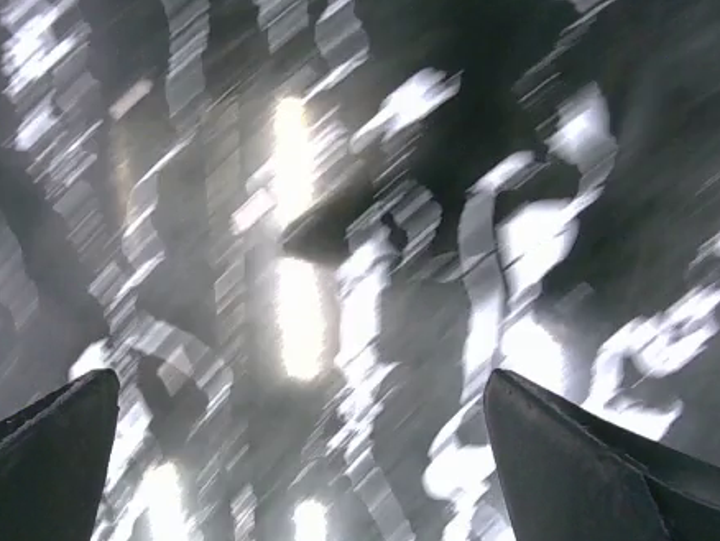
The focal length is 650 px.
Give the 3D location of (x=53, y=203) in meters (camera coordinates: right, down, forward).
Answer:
(-0.099, -0.022, 0.202)

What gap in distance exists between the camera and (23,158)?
19.9cm

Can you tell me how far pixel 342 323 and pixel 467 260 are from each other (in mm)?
41

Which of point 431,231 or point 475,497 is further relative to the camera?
point 475,497

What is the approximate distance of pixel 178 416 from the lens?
0.219 m

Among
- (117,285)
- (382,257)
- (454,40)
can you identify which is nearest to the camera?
(454,40)

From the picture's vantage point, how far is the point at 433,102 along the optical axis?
16.5 centimetres

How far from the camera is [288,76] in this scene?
171mm

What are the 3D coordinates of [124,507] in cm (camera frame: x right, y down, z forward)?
(-9.2, 9.3, 24.1)

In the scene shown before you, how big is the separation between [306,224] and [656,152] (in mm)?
90

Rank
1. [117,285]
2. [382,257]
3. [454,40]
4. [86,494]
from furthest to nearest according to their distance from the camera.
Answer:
[117,285], [382,257], [454,40], [86,494]

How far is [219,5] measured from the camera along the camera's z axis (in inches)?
6.68

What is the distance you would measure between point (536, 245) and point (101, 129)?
0.425 ft

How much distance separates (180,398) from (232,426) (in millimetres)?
21

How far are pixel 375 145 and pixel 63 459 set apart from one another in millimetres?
107

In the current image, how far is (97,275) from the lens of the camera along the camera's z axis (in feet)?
0.680

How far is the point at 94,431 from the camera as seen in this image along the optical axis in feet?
0.419

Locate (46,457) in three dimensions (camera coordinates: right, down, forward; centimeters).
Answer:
(-5.3, 3.2, 10.4)

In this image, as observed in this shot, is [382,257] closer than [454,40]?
No

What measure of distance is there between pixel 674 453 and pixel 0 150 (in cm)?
20.4

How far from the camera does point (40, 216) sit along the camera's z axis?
8.07 inches

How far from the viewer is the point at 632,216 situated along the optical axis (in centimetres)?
16.3

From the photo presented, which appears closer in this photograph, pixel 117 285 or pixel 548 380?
pixel 548 380
